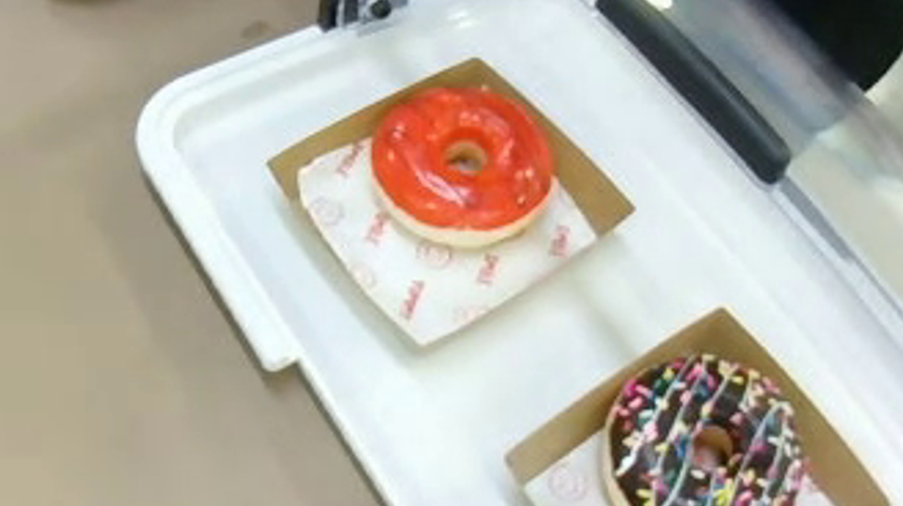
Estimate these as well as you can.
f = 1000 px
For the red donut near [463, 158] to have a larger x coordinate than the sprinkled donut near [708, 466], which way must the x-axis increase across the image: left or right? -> Left
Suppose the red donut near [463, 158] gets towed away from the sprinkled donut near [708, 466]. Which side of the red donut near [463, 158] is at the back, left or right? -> Right
